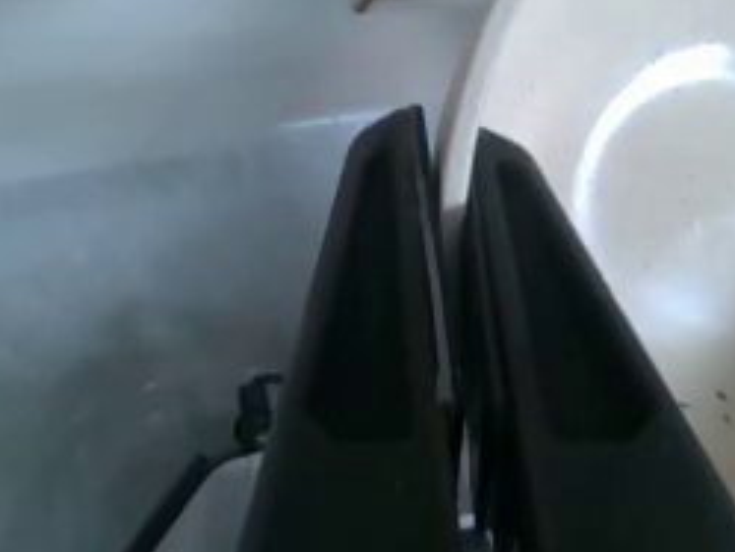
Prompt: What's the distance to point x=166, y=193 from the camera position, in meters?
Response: 0.916

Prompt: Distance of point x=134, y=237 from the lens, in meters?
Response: 0.907

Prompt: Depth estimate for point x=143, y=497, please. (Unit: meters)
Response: 0.917

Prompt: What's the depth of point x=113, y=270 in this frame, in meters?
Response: 0.902

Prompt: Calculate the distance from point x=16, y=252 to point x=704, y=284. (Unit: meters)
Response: 0.775

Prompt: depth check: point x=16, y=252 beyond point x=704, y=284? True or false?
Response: True.

